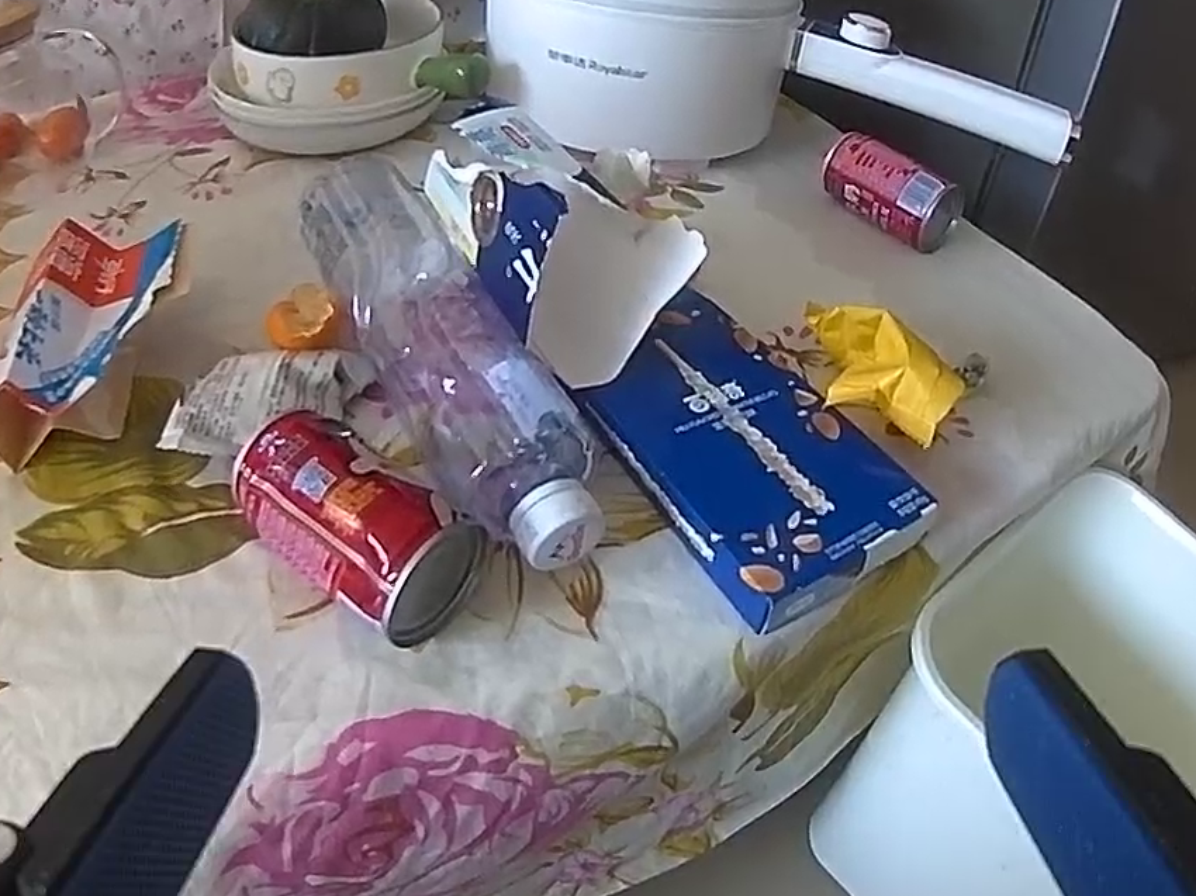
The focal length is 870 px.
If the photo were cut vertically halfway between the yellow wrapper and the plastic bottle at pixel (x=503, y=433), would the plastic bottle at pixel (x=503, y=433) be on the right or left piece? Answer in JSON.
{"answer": "left"}
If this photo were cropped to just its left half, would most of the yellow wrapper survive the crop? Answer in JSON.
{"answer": "no"}
